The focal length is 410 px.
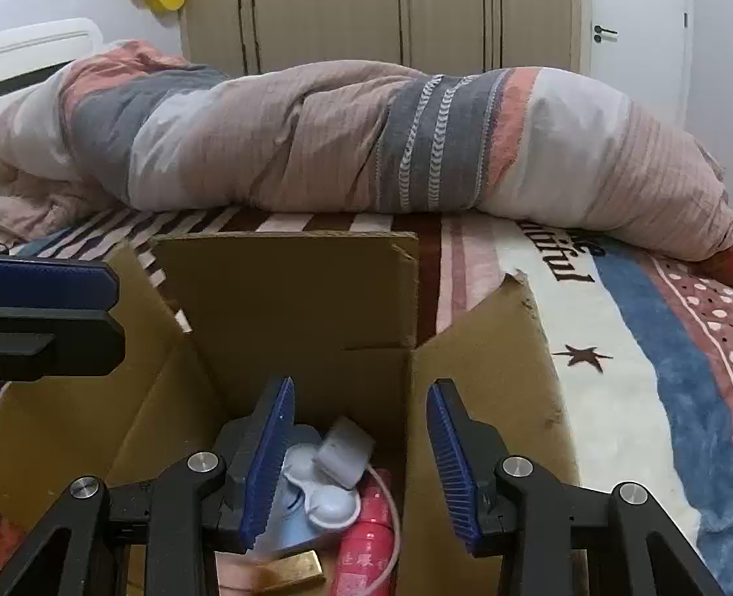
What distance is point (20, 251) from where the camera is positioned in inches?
24.36

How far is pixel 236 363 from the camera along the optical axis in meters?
0.235

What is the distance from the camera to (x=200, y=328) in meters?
0.218

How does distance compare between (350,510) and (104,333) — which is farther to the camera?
(350,510)

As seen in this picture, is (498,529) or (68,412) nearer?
(498,529)

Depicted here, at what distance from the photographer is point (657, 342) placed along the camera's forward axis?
345 millimetres

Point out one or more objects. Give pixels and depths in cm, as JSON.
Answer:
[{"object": "cardboard box", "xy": [289, 298], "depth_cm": 19.6}, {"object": "pink bottle", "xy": [362, 566], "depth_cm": 18.6}, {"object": "bed", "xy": [684, 363], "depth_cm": 31.1}]

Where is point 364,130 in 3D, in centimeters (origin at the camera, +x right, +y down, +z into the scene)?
(-0.1, -23.2, 53.1)

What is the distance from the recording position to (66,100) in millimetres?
569

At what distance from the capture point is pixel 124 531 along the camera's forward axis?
0.202ft

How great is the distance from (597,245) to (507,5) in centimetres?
170.2

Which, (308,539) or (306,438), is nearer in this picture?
(308,539)

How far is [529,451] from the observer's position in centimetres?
11.4

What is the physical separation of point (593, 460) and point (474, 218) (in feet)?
1.382

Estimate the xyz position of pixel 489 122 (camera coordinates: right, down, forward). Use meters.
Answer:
(0.159, -0.222, 0.468)

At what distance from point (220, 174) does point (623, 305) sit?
60.2cm

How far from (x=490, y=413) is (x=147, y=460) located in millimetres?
173

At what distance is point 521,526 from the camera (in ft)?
0.205
